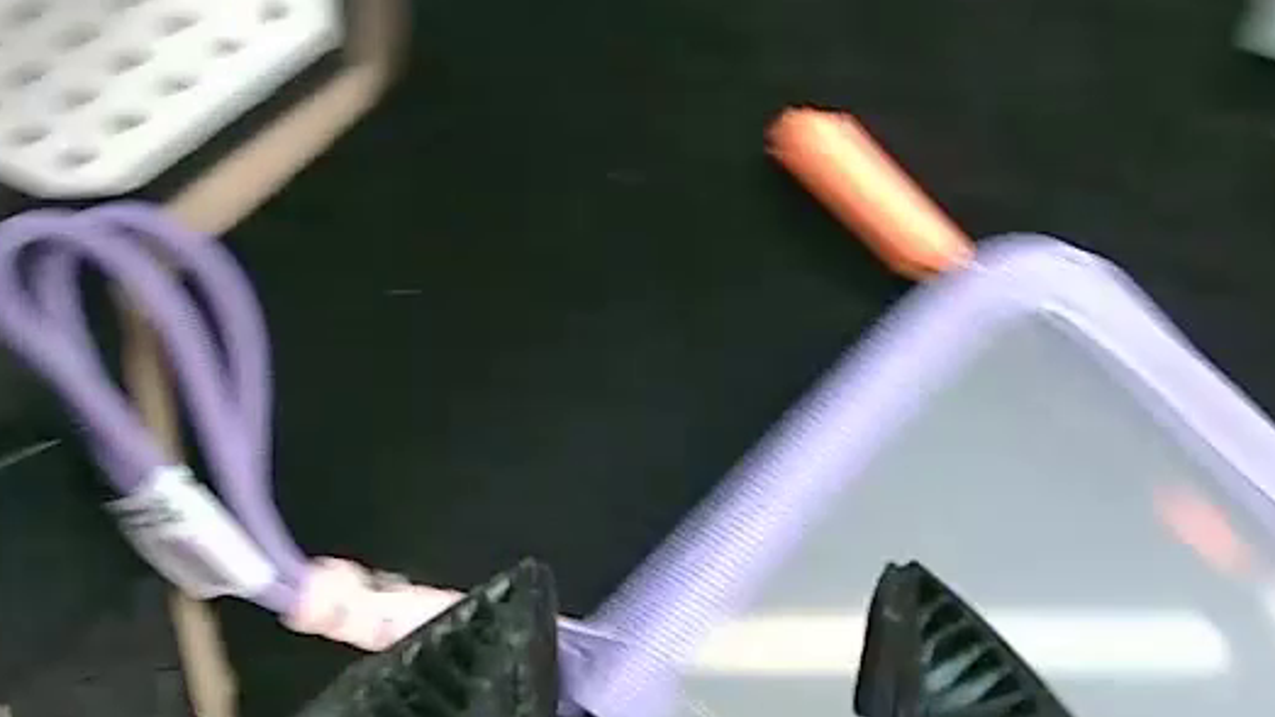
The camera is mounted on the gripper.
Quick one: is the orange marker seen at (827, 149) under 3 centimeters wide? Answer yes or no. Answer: yes
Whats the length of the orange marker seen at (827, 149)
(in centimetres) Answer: I make the orange marker seen at (827, 149) about 5 centimeters.
